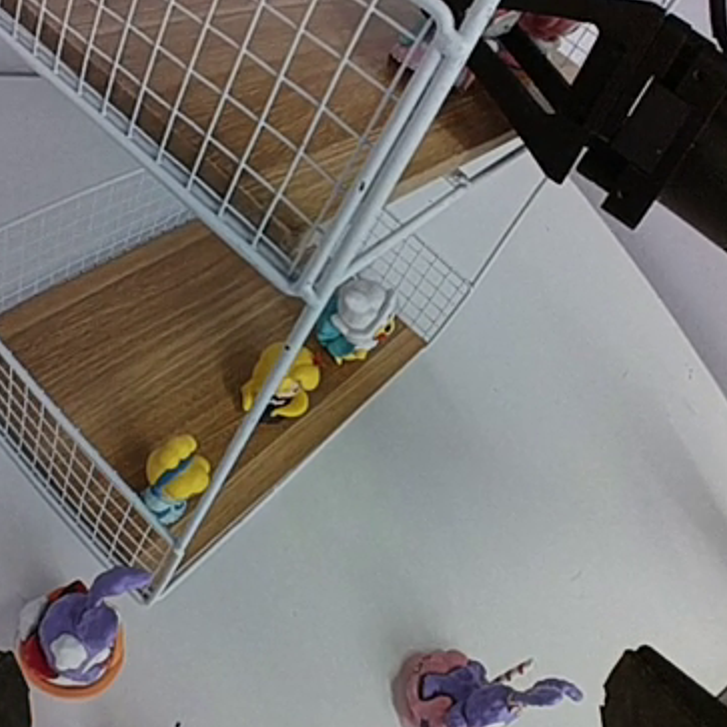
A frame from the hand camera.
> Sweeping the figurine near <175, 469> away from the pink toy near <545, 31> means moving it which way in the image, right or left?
Left
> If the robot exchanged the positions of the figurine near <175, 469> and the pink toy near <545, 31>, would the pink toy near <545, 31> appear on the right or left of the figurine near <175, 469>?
Left
